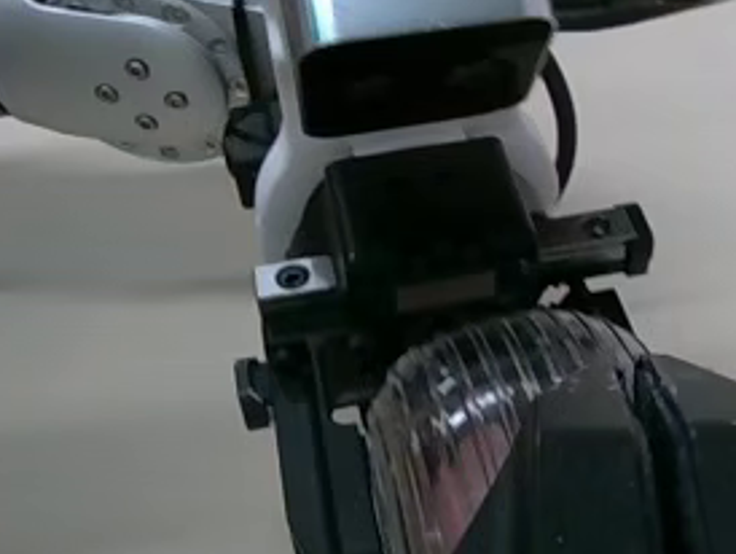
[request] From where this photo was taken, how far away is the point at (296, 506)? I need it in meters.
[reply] approximately 0.183 m
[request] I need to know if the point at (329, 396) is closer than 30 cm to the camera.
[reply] yep
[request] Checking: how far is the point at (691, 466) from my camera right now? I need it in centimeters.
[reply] approximately 6.9 cm
